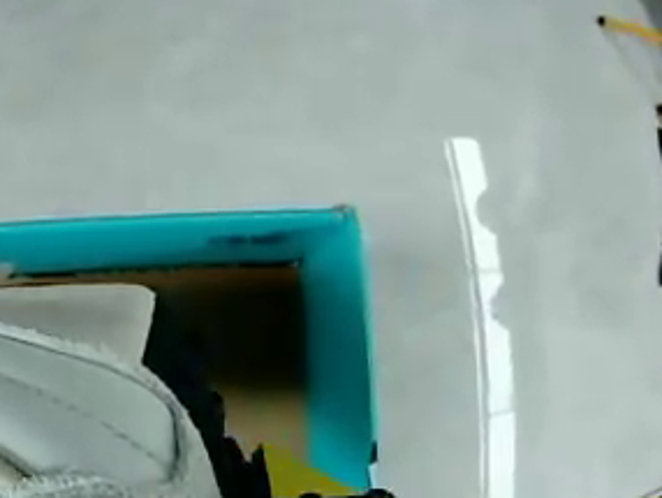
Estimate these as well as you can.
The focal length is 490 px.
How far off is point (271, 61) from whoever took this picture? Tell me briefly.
Depth: 1.24 metres.

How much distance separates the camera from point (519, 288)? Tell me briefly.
Around 1.27 metres.

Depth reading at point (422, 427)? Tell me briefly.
Point (422, 427) sits about 1.14 metres away.

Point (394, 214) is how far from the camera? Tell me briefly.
1.22 metres.

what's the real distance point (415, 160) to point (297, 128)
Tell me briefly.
I'd say 0.32 metres.

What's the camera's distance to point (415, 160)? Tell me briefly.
1.27 metres from the camera.

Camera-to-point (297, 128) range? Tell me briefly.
1.21 metres.

